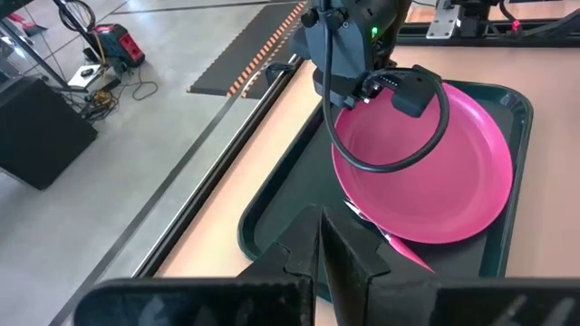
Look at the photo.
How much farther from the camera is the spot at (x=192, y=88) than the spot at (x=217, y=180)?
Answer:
1.90 meters
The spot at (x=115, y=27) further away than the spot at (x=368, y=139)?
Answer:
Yep
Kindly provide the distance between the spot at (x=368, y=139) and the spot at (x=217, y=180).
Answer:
0.30 meters
